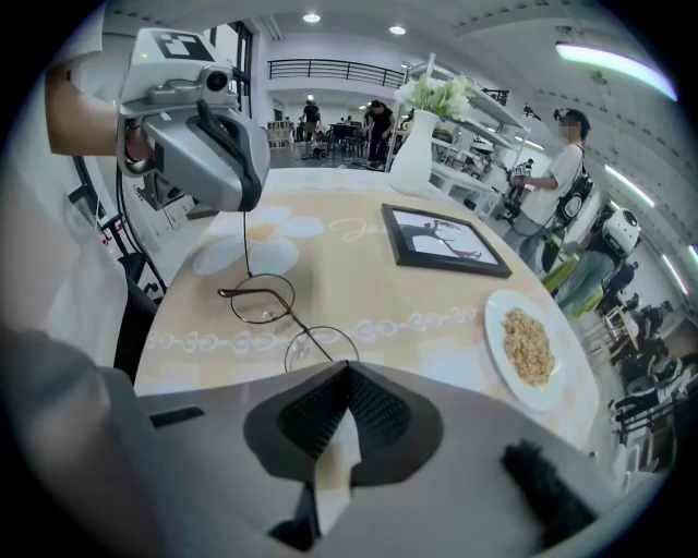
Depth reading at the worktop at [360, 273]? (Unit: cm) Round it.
~18 cm
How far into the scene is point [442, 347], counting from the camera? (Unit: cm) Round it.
~13 cm
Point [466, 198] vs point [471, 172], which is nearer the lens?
point [471, 172]
